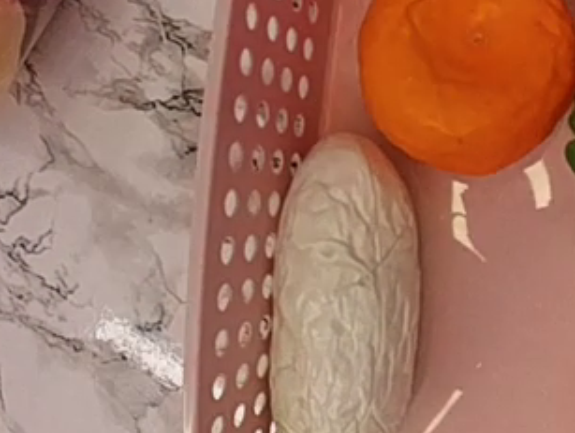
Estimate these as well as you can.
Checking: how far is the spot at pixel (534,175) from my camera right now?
23.0 centimeters

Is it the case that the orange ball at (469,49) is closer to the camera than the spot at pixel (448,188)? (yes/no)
yes

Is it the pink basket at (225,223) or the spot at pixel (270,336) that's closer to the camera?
the pink basket at (225,223)

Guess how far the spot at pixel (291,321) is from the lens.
21.5 centimeters

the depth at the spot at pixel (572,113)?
22.2 centimeters

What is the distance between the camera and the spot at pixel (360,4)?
25.3 centimeters

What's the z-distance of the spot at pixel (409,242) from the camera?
22.0 centimeters

